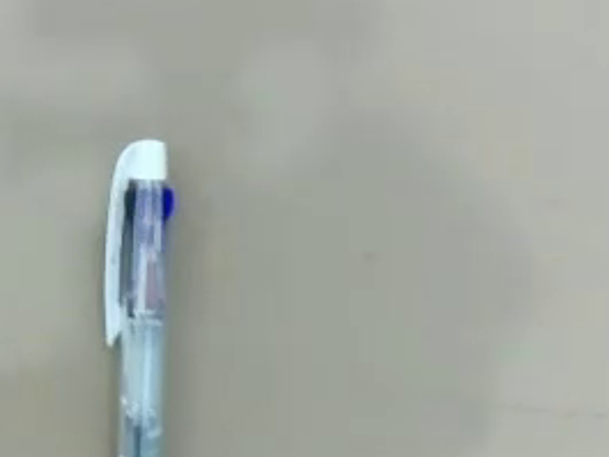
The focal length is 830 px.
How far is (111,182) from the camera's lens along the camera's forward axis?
18.9 cm

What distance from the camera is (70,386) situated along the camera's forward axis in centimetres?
19.4

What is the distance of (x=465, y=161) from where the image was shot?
206 mm

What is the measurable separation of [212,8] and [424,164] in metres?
0.063

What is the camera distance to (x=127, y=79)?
0.187 meters

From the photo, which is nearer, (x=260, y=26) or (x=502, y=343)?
(x=260, y=26)

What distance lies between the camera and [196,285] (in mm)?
197

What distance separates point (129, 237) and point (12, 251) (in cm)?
2.8

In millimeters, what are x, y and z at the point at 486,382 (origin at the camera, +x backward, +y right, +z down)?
(-216, 49, 39)

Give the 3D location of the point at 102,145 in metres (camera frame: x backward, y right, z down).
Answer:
(-0.188, -0.046, -0.020)

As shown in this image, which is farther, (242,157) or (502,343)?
(502,343)

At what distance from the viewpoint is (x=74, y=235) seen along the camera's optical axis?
18.9cm

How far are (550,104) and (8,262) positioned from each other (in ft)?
0.460

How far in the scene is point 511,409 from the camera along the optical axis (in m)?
0.219

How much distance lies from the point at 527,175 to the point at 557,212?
0.043 feet

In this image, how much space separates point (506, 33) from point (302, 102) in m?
0.056

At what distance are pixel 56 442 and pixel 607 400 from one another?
5.98 inches

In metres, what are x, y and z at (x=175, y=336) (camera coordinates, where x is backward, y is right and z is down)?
(-0.198, -0.031, 0.026)

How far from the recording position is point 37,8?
0.180m

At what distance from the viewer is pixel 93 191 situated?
0.188 meters

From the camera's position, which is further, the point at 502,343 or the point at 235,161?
the point at 502,343
